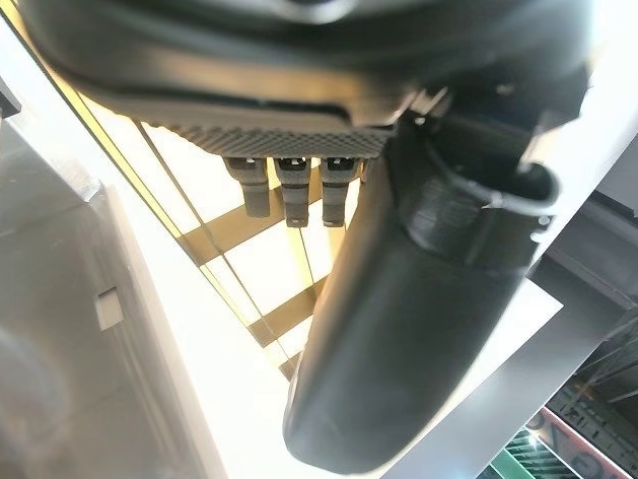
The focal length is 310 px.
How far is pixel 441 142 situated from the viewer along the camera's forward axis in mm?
54

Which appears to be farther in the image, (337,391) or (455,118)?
(337,391)

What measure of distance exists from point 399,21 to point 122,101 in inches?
1.83

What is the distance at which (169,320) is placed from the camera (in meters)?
0.335

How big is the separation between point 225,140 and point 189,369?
286mm

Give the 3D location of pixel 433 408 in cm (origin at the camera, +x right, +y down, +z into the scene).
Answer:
(2.7, 4.0, 7.1)

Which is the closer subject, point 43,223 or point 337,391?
point 337,391

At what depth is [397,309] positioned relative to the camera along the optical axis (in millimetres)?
60

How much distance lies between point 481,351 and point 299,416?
0.052 m

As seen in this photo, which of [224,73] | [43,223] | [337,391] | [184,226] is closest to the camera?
[224,73]

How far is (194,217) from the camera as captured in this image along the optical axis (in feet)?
2.576

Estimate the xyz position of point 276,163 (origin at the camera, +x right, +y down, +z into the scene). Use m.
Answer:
(-0.017, -0.030, 0.128)

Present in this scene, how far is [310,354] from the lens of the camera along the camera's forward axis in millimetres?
78

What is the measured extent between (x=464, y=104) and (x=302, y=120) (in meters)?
0.028

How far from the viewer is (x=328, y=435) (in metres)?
0.081

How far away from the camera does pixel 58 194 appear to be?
0.433 metres

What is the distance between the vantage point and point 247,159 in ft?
0.374

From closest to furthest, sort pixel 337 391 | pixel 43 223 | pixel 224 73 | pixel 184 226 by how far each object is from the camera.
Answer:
1. pixel 224 73
2. pixel 337 391
3. pixel 43 223
4. pixel 184 226

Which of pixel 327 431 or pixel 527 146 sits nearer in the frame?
pixel 527 146

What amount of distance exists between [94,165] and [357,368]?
53.7cm

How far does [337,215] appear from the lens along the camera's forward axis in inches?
6.06

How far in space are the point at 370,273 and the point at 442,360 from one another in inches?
0.98

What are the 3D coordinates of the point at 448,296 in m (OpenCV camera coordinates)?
(0.024, 0.011, 0.056)
